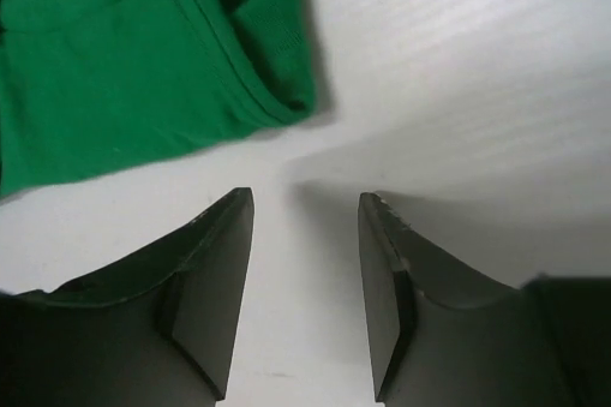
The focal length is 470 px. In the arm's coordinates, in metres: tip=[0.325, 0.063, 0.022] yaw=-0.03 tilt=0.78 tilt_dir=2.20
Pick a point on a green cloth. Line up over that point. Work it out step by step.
Green cloth: pixel (121, 21)
Spot straight below the gripper: (327, 191)
Gap right in the image: about -0.089 m
Gap up in the image: about 0.054 m
Image right, in the arm's axes = (cos(yaw), sin(yaw)) = (cos(-0.03), sin(-0.03)) = (1.000, -0.030)
Image up, in the arm's axes = (-sin(yaw), cos(yaw)) = (0.030, 1.000)
Move = gap right * image right + gap up * image up = -0.089 * (1.000, -0.030) + 0.054 * (0.030, 1.000) = (-0.087, 0.057) m
Goal = tip + move = (0.325, 0.063) + (-0.087, 0.057) = (0.238, 0.120) m
Length of the move = sqrt((-0.087)^2 + 0.057^2) = 0.104 m
Already lined up (within 0.02 m)? 0.104 >= 0.02, so no
